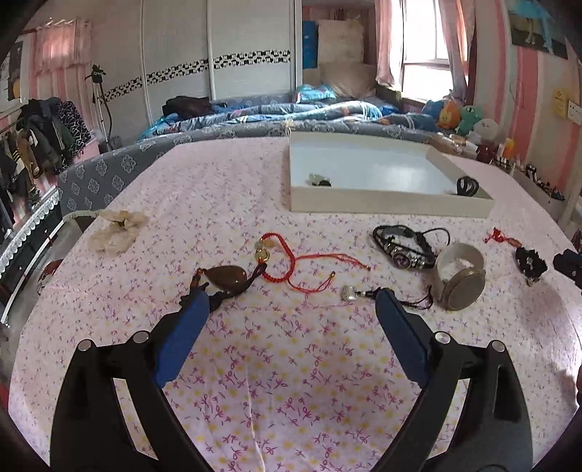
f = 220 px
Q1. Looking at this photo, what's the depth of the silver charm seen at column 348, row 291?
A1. 7.0 in

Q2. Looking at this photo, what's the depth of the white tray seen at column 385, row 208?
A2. 10.3 in

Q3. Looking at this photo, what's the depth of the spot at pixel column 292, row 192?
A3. 9.8 in

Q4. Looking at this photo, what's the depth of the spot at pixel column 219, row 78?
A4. 83.3 in

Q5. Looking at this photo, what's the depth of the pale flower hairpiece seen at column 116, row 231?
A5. 9.0 in

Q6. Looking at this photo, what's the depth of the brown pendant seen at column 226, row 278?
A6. 7.1 in

